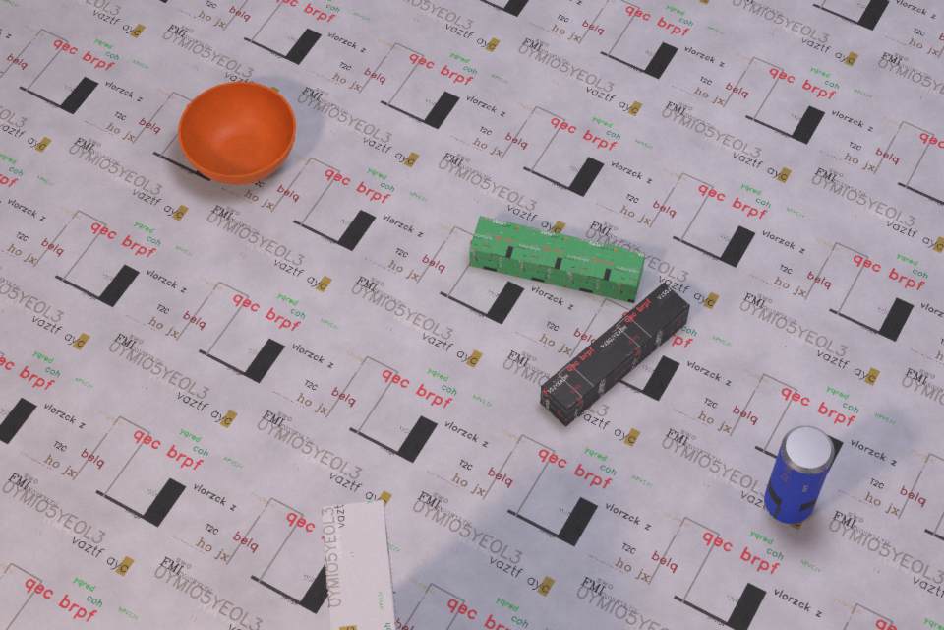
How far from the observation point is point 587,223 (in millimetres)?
2107

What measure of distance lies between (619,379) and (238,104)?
22.38 inches

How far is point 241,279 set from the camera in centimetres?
207.1

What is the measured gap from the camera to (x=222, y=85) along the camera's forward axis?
2.14 meters

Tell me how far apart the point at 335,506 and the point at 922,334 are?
77.8 cm

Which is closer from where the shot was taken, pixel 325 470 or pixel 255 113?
pixel 325 470

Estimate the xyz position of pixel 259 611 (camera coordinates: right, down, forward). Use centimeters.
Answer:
(-21.9, 30.5, 187.2)

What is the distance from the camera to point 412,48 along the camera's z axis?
87.98 inches

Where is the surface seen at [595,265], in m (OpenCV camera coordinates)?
(0.138, -0.056, 2.034)

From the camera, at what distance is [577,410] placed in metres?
1.97

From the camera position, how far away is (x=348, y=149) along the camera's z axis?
2.16m

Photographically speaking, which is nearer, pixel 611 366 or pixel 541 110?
pixel 611 366

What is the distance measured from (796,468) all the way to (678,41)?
0.66m

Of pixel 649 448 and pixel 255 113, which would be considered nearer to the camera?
pixel 649 448

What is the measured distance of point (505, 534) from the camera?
191.4 centimetres

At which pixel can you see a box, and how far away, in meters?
[614, 354], 1.973 meters

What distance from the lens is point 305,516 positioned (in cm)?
192.5

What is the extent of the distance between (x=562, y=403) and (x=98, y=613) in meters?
0.53
